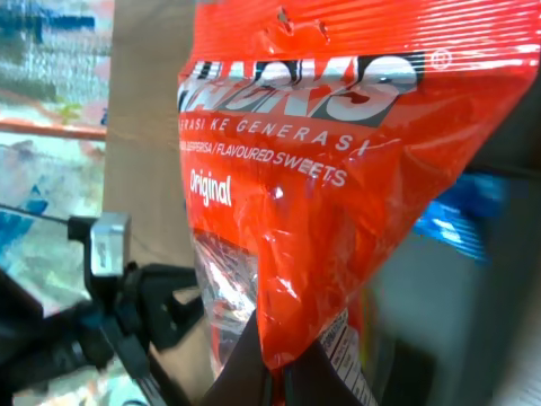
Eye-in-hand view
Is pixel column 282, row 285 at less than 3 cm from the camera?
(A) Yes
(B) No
(B) No
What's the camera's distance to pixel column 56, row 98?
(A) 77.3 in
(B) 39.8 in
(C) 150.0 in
(B) 39.8 in
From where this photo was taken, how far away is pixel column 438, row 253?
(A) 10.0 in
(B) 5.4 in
(A) 10.0 in
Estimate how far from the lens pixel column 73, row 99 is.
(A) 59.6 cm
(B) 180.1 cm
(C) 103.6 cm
(C) 103.6 cm
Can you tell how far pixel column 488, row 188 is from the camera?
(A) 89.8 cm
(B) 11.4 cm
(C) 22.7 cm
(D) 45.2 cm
(C) 22.7 cm
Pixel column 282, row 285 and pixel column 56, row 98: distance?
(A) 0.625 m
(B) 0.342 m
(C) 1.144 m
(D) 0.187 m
(C) 1.144 m
